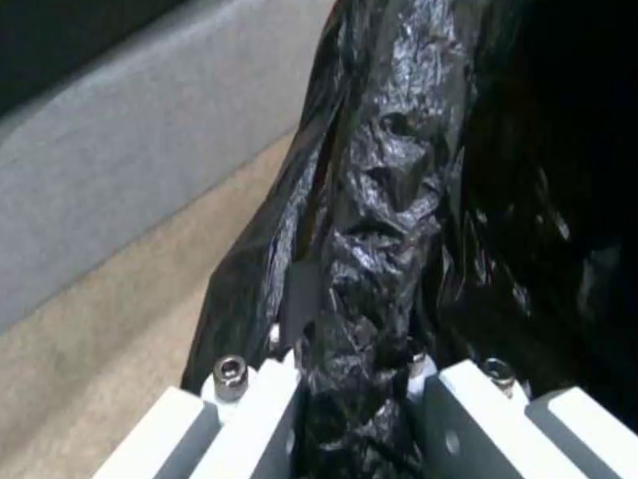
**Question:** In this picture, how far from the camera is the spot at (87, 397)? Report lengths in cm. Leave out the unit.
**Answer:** 35.7

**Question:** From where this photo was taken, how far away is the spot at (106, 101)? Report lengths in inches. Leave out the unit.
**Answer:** 12.0

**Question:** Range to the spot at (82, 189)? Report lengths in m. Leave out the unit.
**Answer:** 0.339

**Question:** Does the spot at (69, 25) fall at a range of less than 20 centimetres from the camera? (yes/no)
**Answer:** No

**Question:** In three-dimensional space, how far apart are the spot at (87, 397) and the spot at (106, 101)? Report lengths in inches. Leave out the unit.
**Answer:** 8.1

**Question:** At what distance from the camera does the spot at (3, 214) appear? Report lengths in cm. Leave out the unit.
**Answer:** 30.0

